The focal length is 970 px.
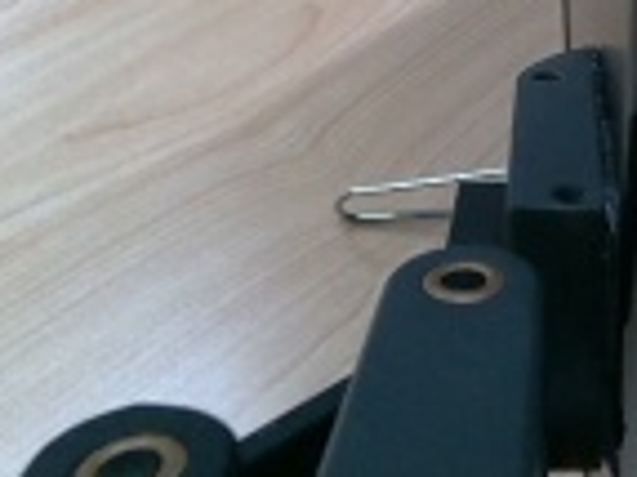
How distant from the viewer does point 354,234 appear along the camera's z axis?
0.988ft

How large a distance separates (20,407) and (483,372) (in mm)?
218

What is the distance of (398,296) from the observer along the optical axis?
2.95 inches

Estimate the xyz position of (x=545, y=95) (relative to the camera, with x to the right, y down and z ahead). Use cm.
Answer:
(2.4, -1.5, 10.2)

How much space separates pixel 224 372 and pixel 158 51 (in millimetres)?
116

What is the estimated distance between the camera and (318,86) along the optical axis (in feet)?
1.089

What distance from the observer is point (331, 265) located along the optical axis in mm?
295

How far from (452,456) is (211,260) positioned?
0.236 m

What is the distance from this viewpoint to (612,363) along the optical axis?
8.1cm

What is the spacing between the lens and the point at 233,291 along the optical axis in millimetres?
288

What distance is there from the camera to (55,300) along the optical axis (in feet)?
0.927

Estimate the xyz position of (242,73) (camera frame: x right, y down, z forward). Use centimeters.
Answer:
(-2.4, -5.5, 33.2)

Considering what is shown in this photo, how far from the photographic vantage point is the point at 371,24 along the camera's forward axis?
350mm

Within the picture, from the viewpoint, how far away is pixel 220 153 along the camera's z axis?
1.027 feet

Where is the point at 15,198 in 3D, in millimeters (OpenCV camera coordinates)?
(-81, -12, 299)
